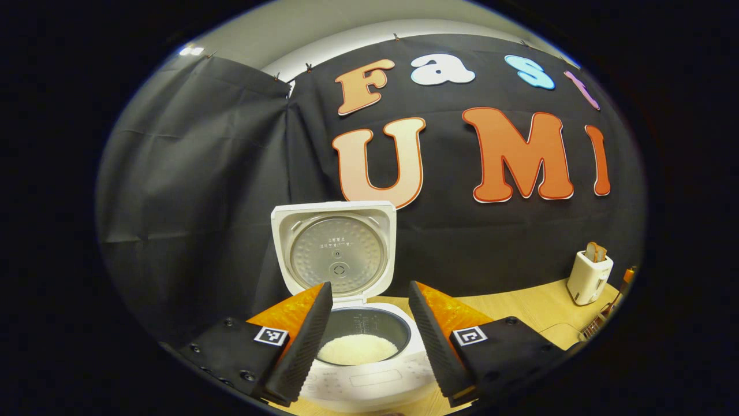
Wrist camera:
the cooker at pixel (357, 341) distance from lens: 34 centimeters.
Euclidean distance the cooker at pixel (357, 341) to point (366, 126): 73 centimeters.
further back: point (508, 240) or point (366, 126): Point (366, 126).
